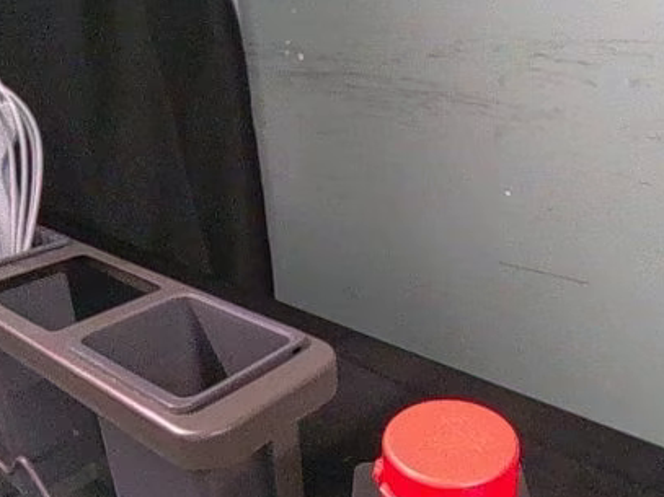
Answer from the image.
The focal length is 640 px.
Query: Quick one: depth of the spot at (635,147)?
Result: 0.626 m.
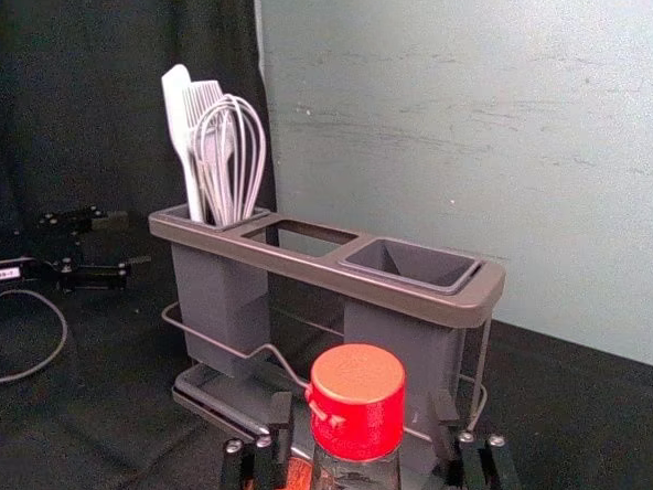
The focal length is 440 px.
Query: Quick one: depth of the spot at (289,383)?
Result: 0.367 m.
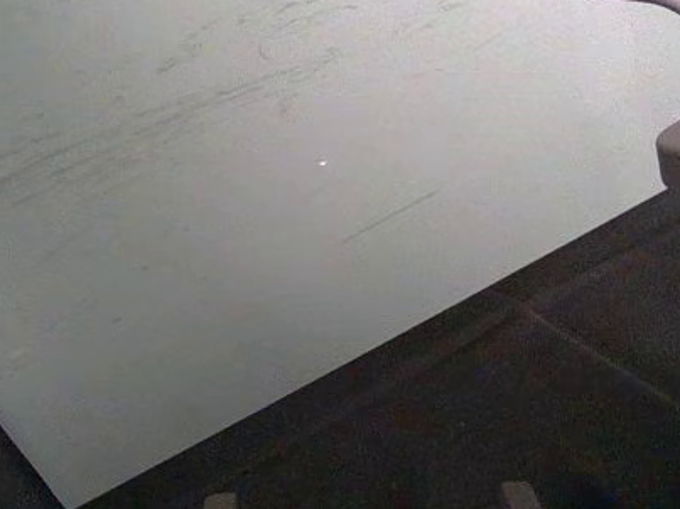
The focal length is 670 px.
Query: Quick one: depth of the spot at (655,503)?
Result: 0.291 m.
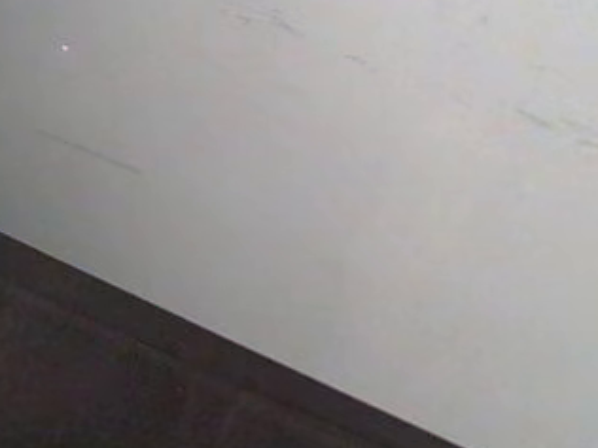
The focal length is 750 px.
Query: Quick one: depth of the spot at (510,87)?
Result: 0.653 m.
